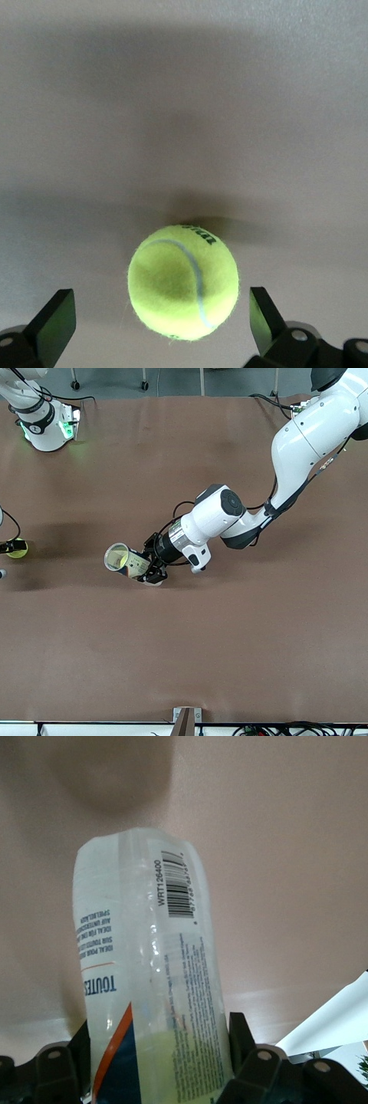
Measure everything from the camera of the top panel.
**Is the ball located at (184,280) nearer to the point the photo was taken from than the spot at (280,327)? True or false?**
False.

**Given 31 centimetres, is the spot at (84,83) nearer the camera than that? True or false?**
True.

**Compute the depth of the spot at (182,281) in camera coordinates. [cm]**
15.5 centimetres.

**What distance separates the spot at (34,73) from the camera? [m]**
0.168 metres.

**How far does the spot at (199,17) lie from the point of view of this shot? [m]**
0.147 metres.

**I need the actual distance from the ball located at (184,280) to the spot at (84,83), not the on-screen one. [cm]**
12.2 centimetres.

